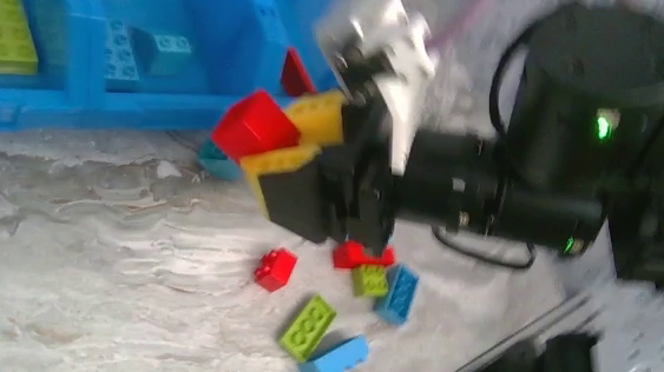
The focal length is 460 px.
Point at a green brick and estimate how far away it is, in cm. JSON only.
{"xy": [302, 338], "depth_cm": 43.7}
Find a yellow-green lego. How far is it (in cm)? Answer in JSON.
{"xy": [1, 17], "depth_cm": 35.8}
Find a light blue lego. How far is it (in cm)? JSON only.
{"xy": [326, 367], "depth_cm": 41.5}
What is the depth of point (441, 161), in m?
0.239
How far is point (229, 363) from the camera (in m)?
0.396
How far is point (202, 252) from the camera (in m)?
0.416
